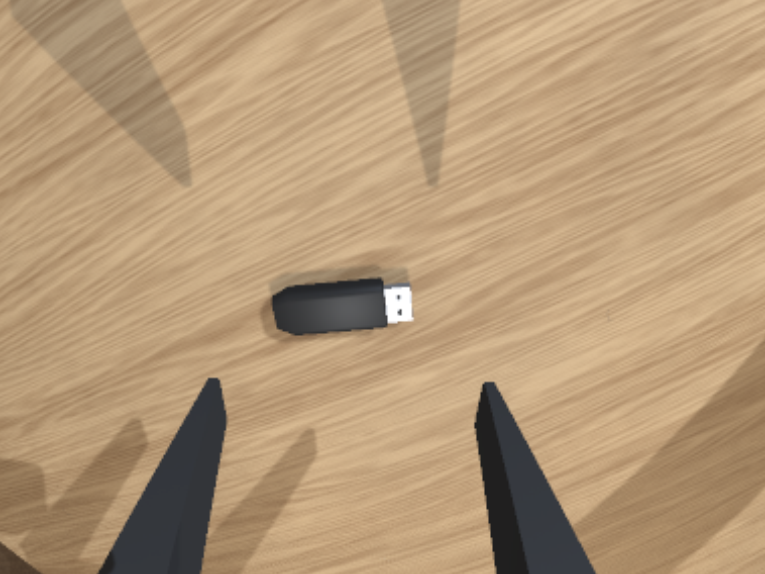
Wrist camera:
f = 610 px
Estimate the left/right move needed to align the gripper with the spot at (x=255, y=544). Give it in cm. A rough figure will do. Just about 5 centimeters to the left.
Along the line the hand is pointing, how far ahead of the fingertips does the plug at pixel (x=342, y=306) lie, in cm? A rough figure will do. Something like 5 centimeters.
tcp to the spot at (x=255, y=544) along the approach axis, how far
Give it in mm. The spot at (x=255, y=544): 53 millimeters.
